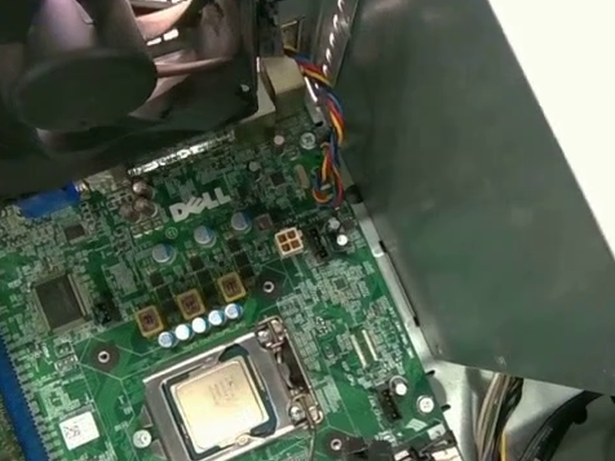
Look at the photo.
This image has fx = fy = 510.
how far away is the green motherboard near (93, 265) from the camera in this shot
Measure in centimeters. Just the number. 23
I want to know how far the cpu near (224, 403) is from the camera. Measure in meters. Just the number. 0.21
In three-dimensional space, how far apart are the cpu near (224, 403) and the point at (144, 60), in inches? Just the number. 6
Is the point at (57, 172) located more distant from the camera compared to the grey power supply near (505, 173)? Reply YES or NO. YES
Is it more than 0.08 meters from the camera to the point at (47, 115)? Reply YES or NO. YES
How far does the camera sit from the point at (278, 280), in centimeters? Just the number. 23
